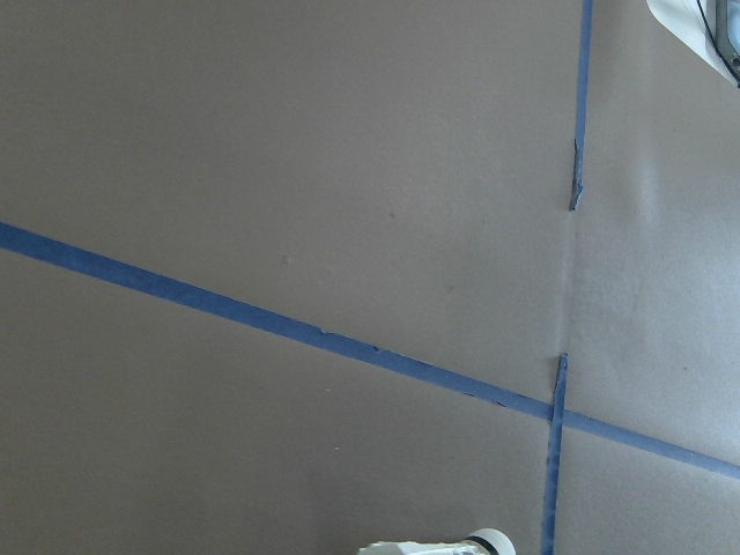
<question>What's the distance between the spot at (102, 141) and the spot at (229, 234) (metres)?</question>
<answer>About 0.065 m.</answer>
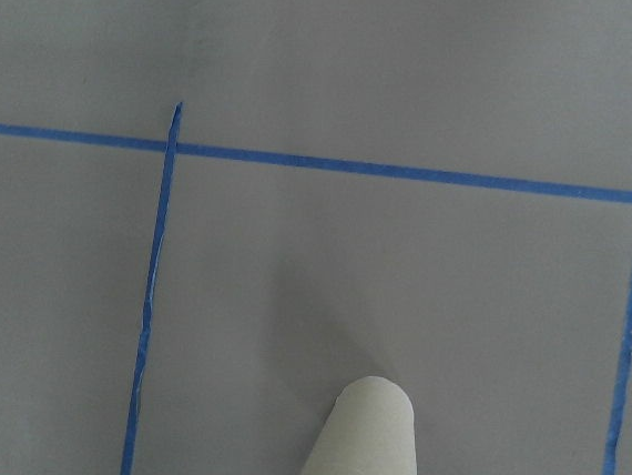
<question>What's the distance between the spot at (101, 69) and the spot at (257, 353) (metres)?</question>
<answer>About 0.298 m.</answer>
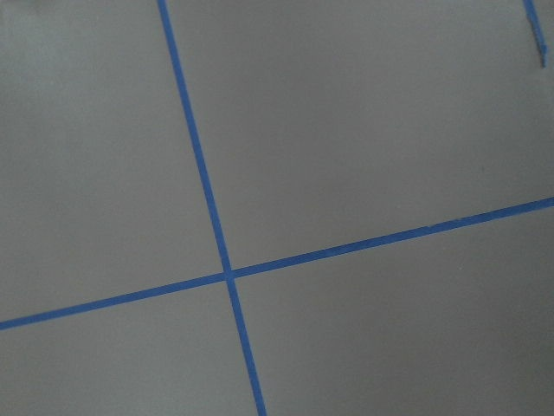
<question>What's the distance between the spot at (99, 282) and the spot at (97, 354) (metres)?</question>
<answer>About 0.087 m.</answer>
